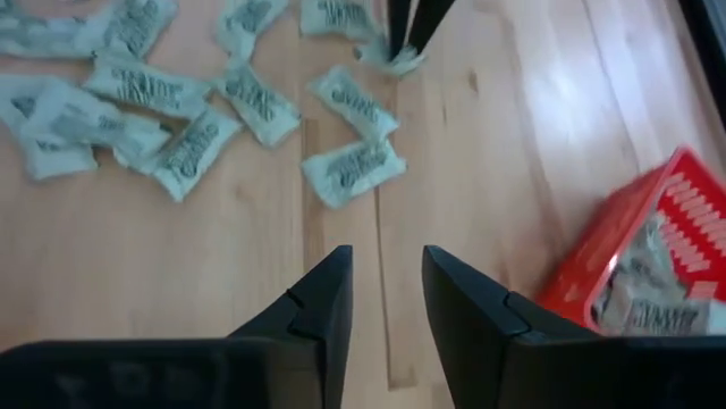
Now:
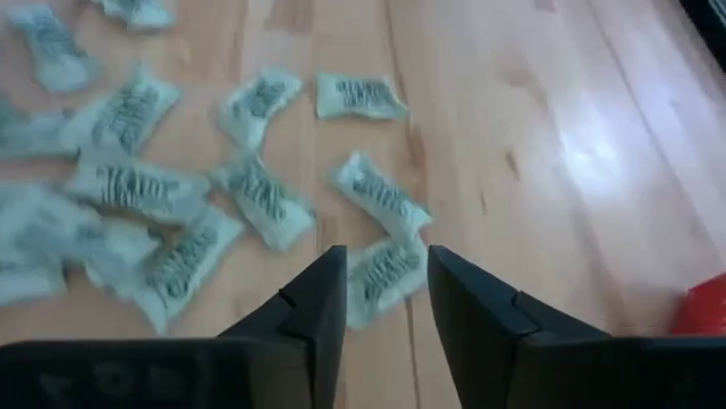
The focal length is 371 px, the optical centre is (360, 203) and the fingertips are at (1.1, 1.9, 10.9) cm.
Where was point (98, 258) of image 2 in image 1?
[121, 144]
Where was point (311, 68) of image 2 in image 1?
out of view
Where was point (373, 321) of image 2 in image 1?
[347, 203]
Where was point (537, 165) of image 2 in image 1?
[495, 86]
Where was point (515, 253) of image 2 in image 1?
[469, 159]
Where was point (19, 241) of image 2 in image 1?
[54, 127]
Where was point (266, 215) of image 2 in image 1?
[258, 116]
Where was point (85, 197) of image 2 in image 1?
[104, 93]
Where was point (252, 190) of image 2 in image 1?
[246, 95]
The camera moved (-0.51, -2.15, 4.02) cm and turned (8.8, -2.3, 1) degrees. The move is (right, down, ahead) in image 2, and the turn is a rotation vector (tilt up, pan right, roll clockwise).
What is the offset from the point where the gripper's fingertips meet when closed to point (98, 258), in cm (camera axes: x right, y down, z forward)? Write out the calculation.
In image 1: (121, 144)
Lens distortion: small
Corrected for the turn = (121, 144) rotated by (-8.8, 2.3, -1) degrees = (144, 206)
Disparity in y = 206 - 258 = -52 px
Pixels from centre = 206 - 203 = 3 px
Depth = (focal length × move down - pixels from centre × move ahead) / disparity = (371 × (-2.15) - 3 × 4.02) / (-52) = (-797.65 - 12.06) / (-52) = -809.71 / (-52) = 15.6 cm
Right of the camera ≈ -11.2 cm
Down from the camera ≈ 2.3 cm
Offset = (right, down, depth) - fingertips = (-11.2, 2.3, 15.6) - (1.1, 1.9, 10.9) = (-12.3, 0.4, 4.7) cm
Between the fingers? no
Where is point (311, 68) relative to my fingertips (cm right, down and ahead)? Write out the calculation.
In image 1: out of view, so can't triangulate
Estimated depth ≈ 23.0 cm
Right of the camera = (x - centre x) × depth / focal length = (311 - 360) × 23.0 / 371 = -3.0 cm
Down from the camera = (y - centre y) × depth / focal length = (68 - 203) × 23.0 / 371 = -8.4 cm
Offset = (right, down, depth) - fingertips = (-3.0, -8.4, 23.0) - (1.1, 1.9, 10.9) = (-4.1, -10.3, 12.1) cm
Between the fingers? no
